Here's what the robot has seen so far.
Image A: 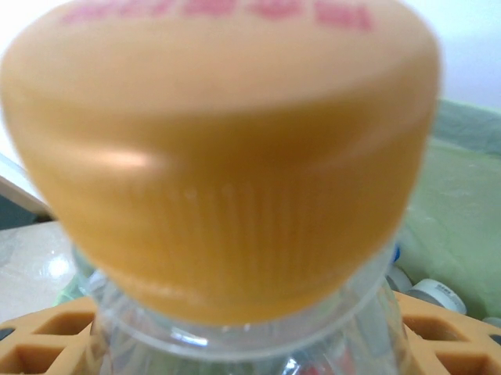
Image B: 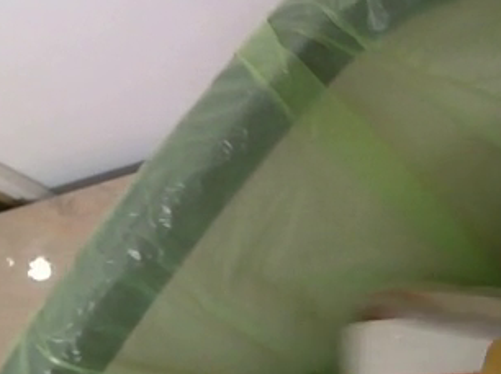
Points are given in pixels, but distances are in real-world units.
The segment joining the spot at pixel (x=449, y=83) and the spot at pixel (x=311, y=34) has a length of 0.043 m.
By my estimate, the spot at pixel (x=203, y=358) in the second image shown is 0.209 m from the camera.
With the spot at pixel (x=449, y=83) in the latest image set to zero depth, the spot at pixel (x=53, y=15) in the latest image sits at 0.287 m.
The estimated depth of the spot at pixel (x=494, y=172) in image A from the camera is 0.154 m.
